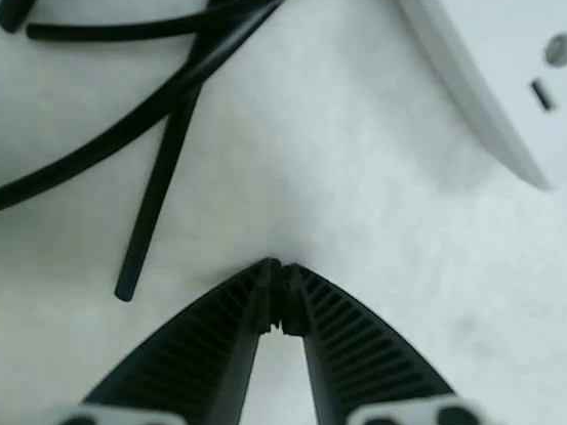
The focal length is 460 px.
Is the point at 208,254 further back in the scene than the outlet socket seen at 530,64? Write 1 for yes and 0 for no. 1
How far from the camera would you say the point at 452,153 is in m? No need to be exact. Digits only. 0.12
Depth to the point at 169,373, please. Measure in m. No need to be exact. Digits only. 0.09
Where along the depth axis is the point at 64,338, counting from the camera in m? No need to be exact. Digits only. 0.14
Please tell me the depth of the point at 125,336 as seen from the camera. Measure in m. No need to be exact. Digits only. 0.14
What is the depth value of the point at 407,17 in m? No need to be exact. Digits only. 0.10
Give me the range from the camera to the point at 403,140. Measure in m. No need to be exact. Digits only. 0.11
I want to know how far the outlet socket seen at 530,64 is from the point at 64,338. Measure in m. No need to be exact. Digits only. 0.14
